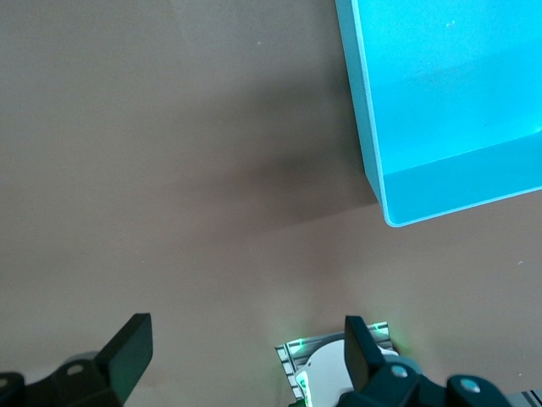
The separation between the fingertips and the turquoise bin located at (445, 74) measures 350 mm.
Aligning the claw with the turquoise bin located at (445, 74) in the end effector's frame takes 205 mm to the right and 181 mm up.
